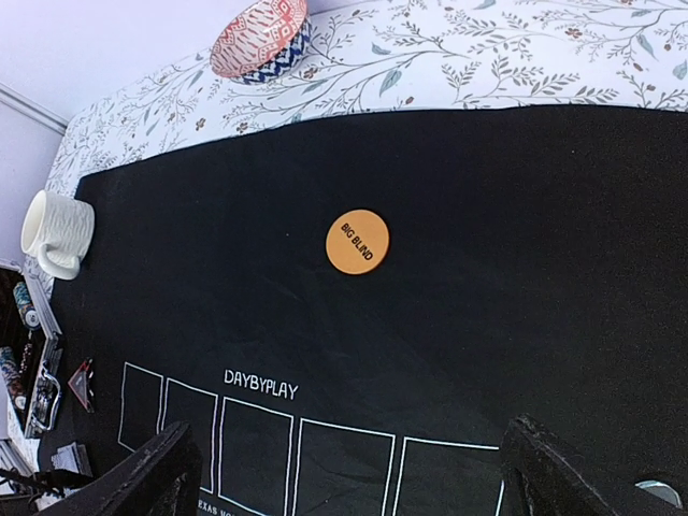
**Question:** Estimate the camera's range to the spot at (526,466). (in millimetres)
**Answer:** 81 millimetres.

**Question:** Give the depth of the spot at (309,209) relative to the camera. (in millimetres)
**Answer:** 292 millimetres.

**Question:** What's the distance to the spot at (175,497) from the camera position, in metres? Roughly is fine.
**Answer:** 0.08 metres.

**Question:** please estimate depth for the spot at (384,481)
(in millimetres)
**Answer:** 217 millimetres.

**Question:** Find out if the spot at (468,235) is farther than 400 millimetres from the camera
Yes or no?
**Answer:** No.

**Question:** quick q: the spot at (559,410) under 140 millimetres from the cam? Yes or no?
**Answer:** No.

